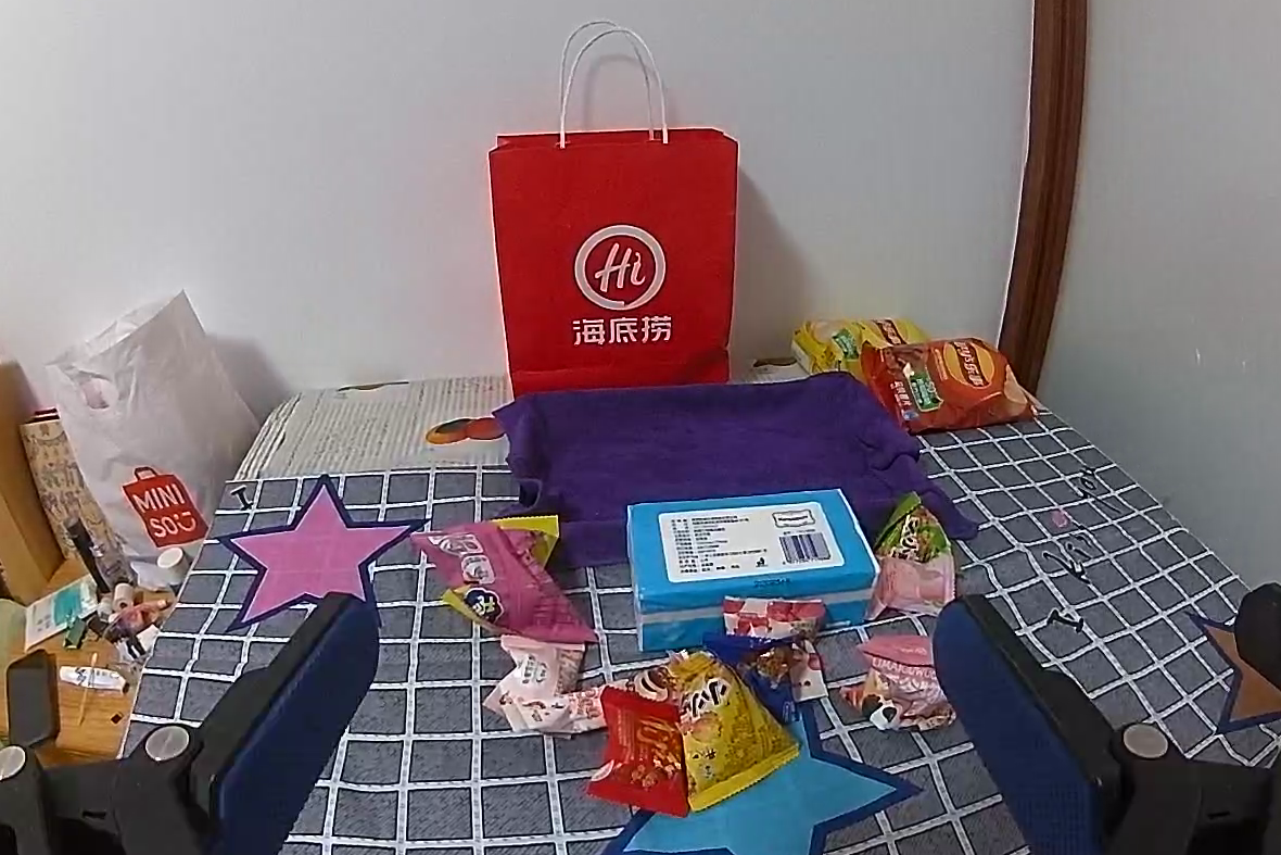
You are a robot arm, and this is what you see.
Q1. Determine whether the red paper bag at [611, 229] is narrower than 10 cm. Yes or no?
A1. no

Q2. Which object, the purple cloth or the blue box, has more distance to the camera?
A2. Between the purple cloth and the blue box, the object deeper in the scene is the purple cloth.

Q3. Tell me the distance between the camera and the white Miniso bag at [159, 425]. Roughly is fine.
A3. The z-distance from the camera to the white Miniso bag at [159, 425] is 54 cm.

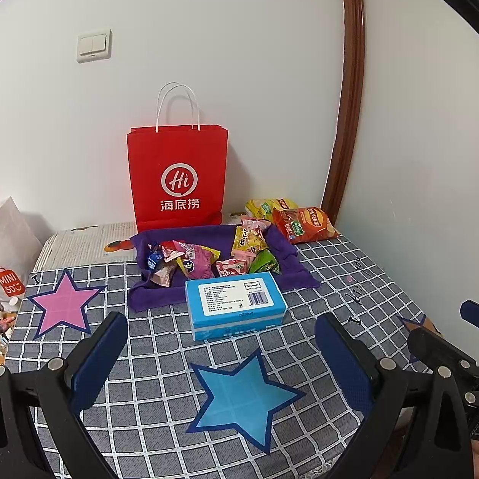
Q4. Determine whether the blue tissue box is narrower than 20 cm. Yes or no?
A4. yes

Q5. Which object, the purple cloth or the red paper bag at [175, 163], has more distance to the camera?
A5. Between the purple cloth and the red paper bag at [175, 163], the object deeper in the scene is the red paper bag.

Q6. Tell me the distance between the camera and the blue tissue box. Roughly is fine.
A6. The z-distance from the camera to the blue tissue box is 36 cm.

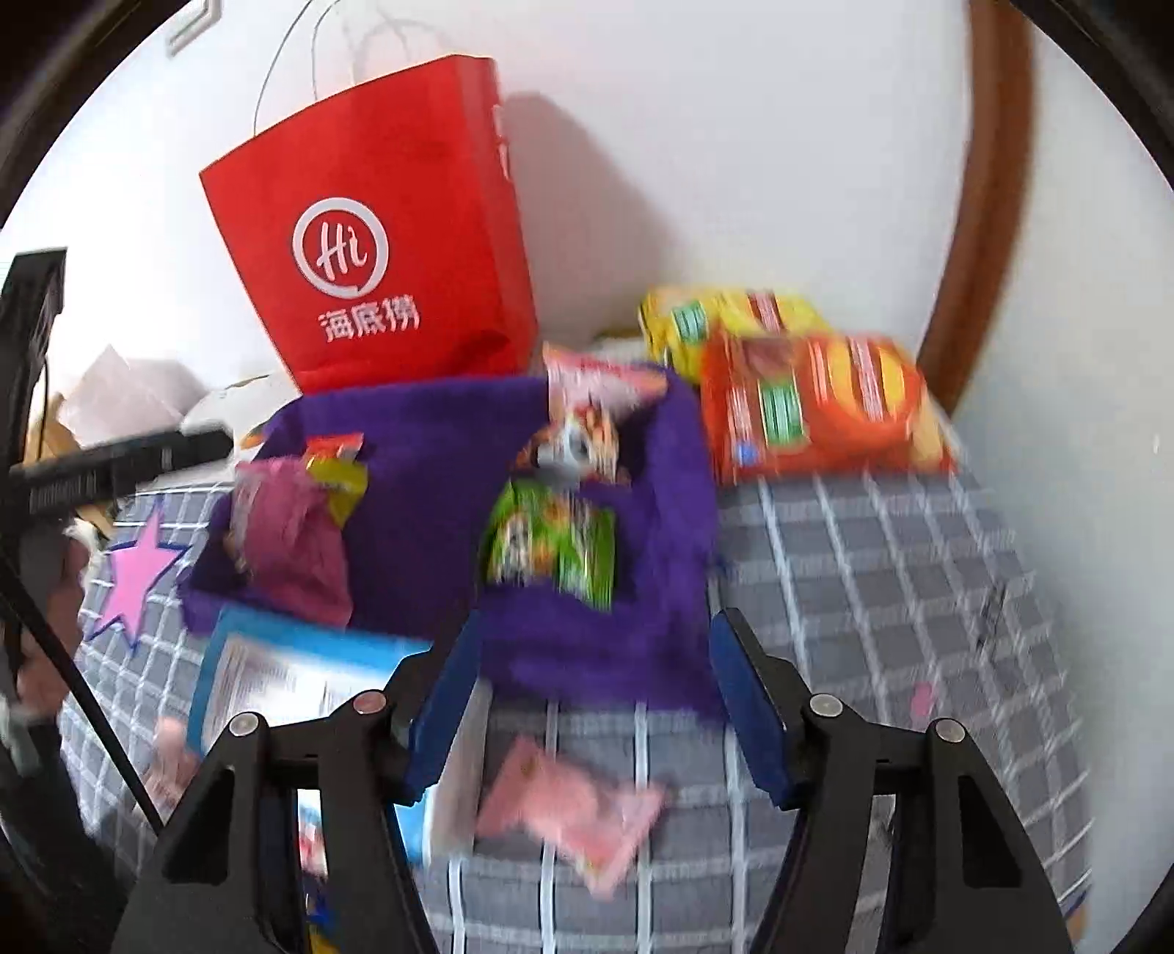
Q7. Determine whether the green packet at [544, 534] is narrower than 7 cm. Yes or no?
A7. yes

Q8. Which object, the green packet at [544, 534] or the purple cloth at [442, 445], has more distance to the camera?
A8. Between the green packet at [544, 534] and the purple cloth at [442, 445], the object deeper in the scene is the purple cloth.

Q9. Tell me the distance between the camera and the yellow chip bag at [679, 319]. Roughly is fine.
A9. The z-distance from the camera to the yellow chip bag at [679, 319] is 33 cm.

